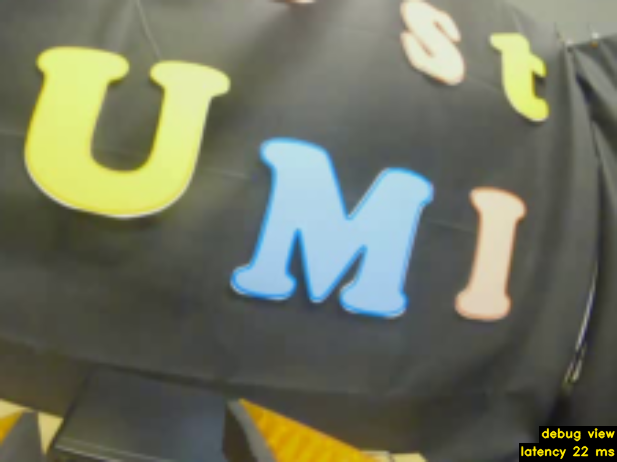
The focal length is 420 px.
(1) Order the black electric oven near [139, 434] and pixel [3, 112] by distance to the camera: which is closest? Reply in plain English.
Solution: It looks like the black electric oven near [139, 434] is nearer.
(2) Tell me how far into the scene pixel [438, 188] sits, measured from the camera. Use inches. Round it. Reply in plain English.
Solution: 34 inches from the camera.
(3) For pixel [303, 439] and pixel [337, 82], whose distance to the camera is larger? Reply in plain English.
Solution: Pixel [337, 82] sits farther back.
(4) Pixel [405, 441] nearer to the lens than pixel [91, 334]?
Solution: no
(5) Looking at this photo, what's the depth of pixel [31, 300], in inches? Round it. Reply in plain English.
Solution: I'd estimate 24 inches.
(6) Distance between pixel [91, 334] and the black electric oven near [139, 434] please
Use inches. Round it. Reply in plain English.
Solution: Straight line: 12 inches.
